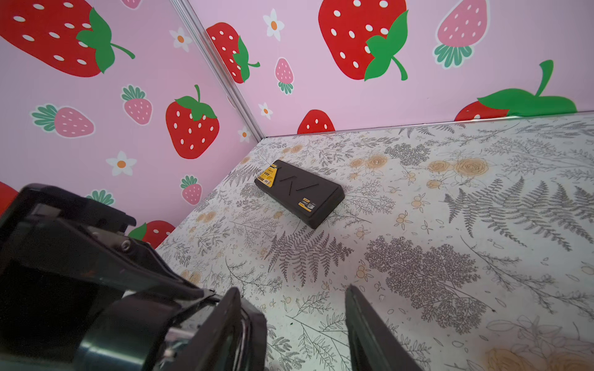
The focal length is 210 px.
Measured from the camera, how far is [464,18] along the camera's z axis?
0.329 meters

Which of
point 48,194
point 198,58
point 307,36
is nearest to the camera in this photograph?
point 48,194

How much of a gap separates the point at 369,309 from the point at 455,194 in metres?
0.300

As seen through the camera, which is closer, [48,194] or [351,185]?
[48,194]

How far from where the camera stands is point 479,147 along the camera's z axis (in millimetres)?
334

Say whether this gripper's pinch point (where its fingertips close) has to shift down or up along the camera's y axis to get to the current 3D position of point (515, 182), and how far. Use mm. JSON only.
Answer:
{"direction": "up", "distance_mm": 48}

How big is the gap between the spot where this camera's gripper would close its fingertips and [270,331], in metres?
0.233

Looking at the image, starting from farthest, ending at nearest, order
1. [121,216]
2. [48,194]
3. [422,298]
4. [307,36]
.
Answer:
[307,36], [422,298], [121,216], [48,194]

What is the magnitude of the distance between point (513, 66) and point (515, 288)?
0.329 m

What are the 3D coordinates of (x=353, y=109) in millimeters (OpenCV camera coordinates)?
(159, -175, 547)

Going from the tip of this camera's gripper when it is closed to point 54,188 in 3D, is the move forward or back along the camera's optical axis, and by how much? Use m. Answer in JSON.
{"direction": "forward", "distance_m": 0.024}

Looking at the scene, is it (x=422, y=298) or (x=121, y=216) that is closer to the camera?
(x=121, y=216)

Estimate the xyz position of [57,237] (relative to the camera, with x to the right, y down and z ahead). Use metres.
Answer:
(-0.113, 0.026, 0.100)

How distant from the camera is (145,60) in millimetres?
588

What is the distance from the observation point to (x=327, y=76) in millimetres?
534

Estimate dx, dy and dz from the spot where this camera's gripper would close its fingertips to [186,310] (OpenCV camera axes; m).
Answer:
(-0.051, 0.010, 0.008)

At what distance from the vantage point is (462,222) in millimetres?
265

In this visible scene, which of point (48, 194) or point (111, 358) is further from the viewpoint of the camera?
point (48, 194)

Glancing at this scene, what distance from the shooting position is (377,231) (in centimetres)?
31.2

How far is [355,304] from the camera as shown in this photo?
0.079 m

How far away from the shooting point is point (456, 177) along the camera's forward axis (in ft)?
1.033

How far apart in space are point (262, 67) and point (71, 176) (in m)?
0.559

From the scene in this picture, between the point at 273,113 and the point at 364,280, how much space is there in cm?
61.1

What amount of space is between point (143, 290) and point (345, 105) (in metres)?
0.555

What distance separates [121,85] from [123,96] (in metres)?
0.026

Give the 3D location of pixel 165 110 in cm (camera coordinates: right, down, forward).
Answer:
(-38.9, -19.7, 63.0)

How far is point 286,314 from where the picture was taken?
285mm
